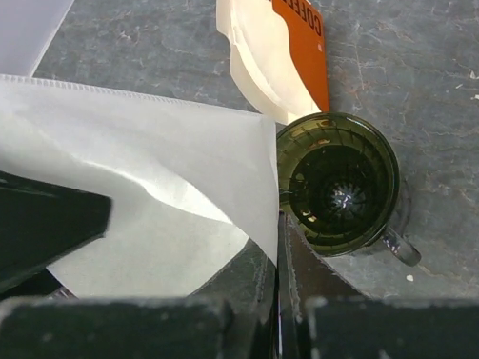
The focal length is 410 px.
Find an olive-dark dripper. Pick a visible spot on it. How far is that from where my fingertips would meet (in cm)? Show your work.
Where the fingertips would meet: pixel (277, 223), depth ~ 14.9 cm
Olive-dark dripper: pixel (348, 203), depth ~ 36.1 cm
Forward = object depth - fingertip depth = 36.1 - 14.9 = 21.2 cm
Right of the fingertips ~ 5.9 cm
Down from the fingertips ~ 0.7 cm
Distance = sqrt(forward**2 + right**2 + down**2) = sqrt(21.2**2 + 5.9**2 + 0.7**2) = 22.0 cm
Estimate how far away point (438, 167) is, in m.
0.436
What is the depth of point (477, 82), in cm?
43.6
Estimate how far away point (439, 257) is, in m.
0.422
